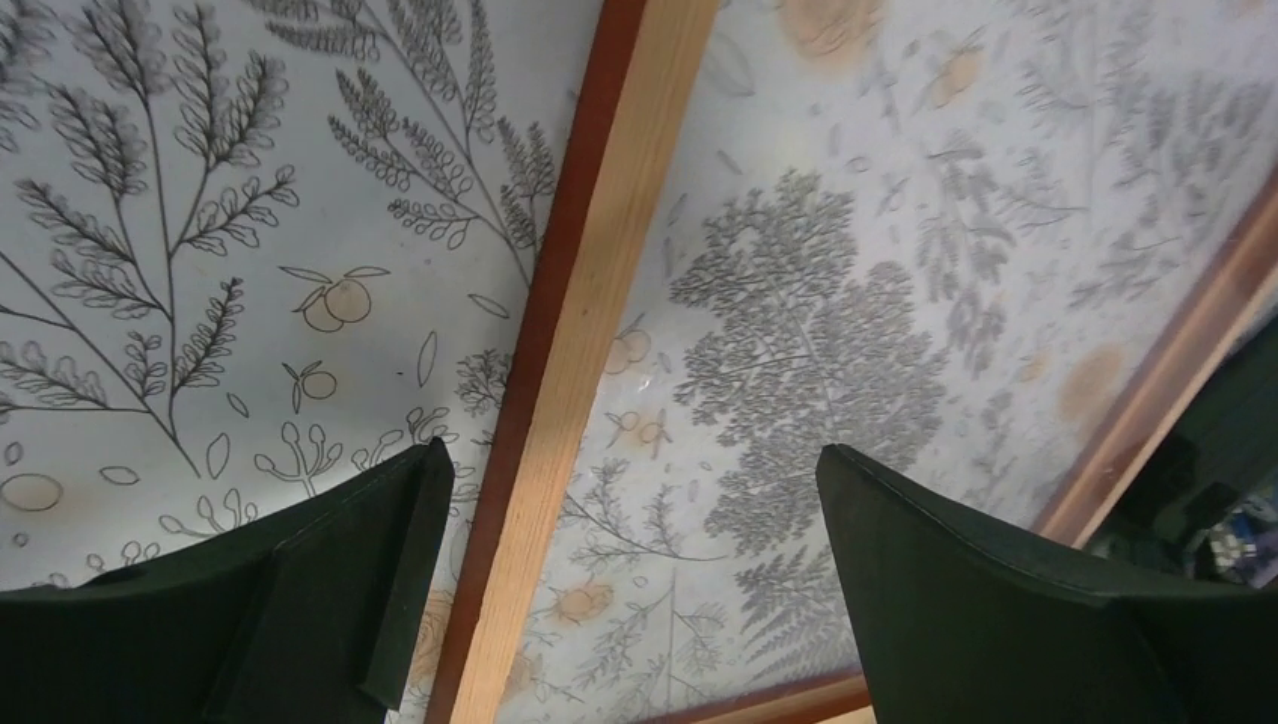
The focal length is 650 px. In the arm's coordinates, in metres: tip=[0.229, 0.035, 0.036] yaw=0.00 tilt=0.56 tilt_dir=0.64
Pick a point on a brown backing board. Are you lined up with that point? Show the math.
Brown backing board: pixel (654, 30)
Going straight down, the gripper lands at: (599, 408)
Error right in the picture ≈ 0.014 m
Error up in the picture ≈ 0.084 m
Picture right, in the arm's axes = (cos(yaw), sin(yaw)) = (cos(0.00), sin(0.00)) = (1.000, 0.000)
Picture up, in the arm's axes = (-sin(yaw), cos(yaw)) = (0.000, 1.000)
Move = error right × picture right + error up × picture up = 0.014 × (1.000, 0.000) + 0.084 × (0.000, 1.000) = (0.014, 0.084) m
Goal = tip + move = (0.229, 0.035) + (0.014, 0.084) = (0.243, 0.119) m
Length of the move = √(0.014² + 0.084²) = 0.085 m
Lined up (within 0.02 m)? 0.085 ≥ 0.02, so no
